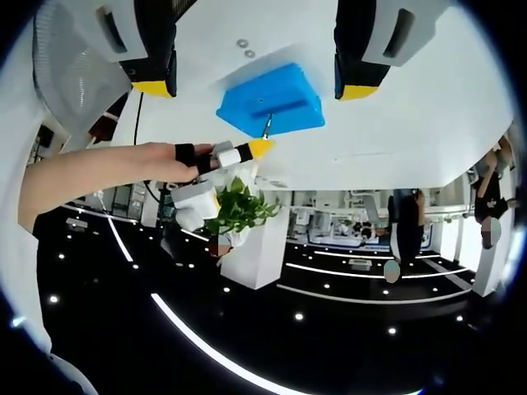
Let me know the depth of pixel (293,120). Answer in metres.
0.32 m

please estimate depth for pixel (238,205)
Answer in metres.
0.75 m

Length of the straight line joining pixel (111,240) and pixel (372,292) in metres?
6.44 m

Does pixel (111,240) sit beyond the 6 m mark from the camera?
no

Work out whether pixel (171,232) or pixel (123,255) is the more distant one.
pixel (123,255)

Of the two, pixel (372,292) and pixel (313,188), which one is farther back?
pixel (372,292)

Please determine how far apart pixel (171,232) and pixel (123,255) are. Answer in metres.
2.50 m

